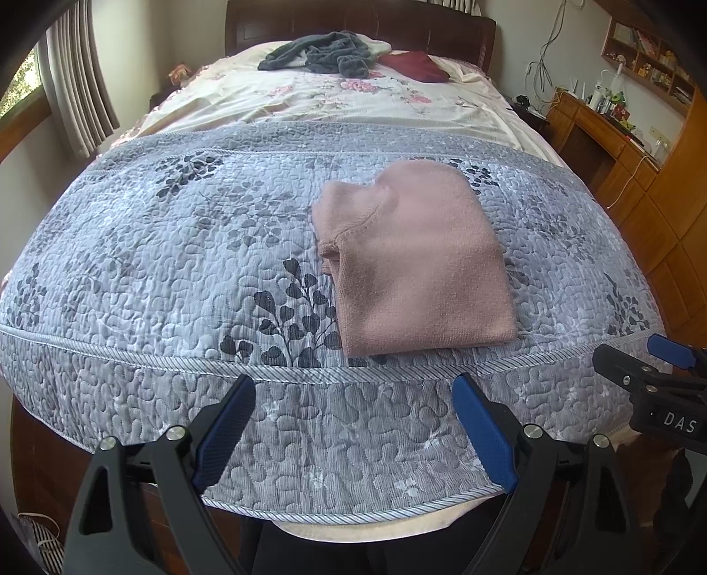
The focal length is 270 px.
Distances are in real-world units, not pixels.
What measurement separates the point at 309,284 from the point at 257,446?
0.208 meters

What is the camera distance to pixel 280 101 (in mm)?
677

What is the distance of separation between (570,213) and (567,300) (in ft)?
1.013

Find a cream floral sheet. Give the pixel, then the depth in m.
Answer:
(353,97), 0.766 m

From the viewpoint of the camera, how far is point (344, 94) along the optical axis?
0.776m

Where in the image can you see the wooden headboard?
[353,17]

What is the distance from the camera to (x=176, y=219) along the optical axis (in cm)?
38.2

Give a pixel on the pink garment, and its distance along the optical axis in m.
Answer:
(420, 261), 0.297 m

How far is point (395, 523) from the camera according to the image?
0.611 ft

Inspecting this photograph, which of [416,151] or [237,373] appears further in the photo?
[416,151]

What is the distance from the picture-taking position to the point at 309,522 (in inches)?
7.60

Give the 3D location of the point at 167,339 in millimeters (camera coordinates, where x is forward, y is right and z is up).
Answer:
(276, -229, -47)

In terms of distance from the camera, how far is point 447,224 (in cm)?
30.9

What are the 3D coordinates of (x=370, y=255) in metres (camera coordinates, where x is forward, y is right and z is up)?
(0.300, 0.020, 0.050)

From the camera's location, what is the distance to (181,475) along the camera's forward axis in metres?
0.054

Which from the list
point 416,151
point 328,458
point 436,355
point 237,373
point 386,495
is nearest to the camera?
point 386,495

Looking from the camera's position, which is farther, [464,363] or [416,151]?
[416,151]

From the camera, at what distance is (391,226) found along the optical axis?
33.0 centimetres

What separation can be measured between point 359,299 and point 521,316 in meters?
0.235

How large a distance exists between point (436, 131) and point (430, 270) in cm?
58.4

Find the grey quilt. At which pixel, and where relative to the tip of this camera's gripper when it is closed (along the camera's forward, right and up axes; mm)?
(176,247), offset (212, -267, 116)
